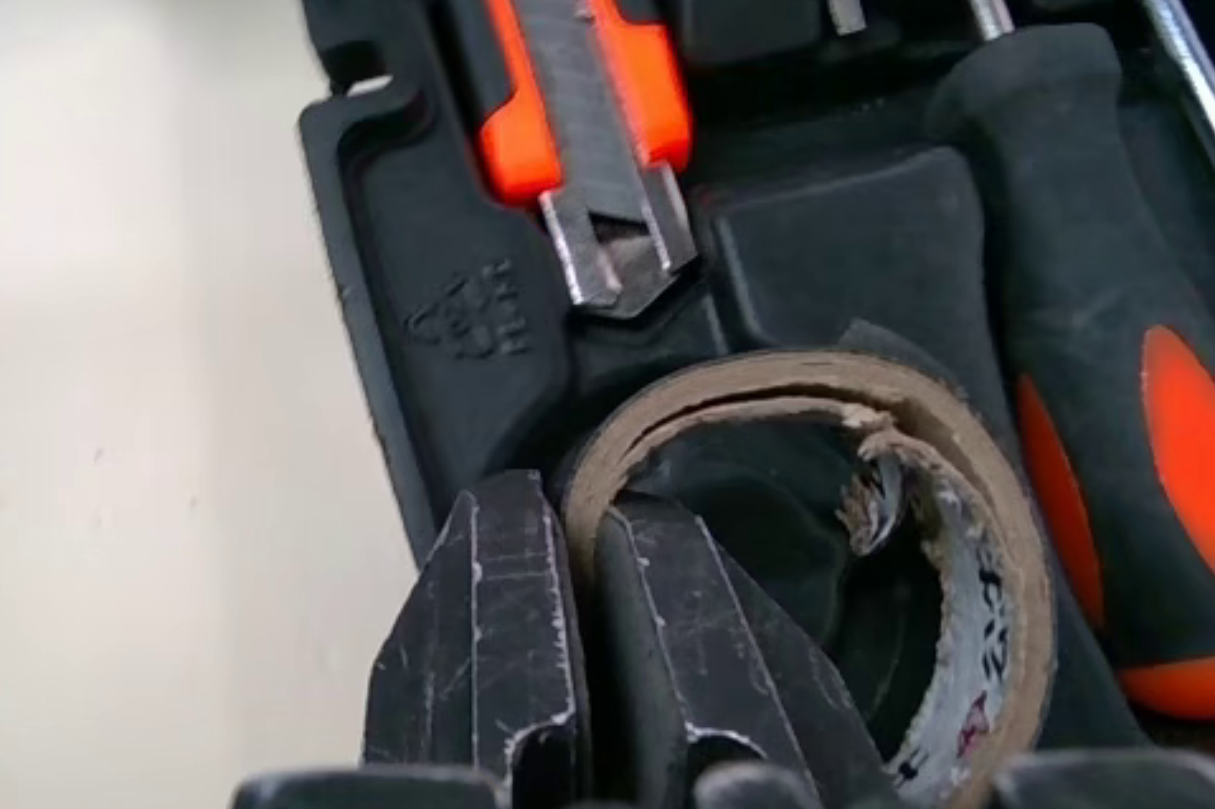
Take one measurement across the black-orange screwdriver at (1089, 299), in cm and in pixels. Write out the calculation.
Physical size ≈ 2.2 cm
Endpoints: (1003, 330), (1180, 267)
Size in pixels = √((1180 − 1003)² + (330 − 267)²) = 188 px
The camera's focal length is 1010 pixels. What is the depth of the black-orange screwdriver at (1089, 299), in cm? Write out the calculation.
Depth = focal length × physical size / size in pixels = 1010 × 2.2 / 188 = 11.8 cm
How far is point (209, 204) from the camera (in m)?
0.15
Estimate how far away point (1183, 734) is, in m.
0.12
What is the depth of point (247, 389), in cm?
14.5
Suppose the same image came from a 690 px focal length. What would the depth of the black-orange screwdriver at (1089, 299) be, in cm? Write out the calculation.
Depth = focal length × physical size / size in pixels = 690 × 2.2 / 188 = 8.1 cm
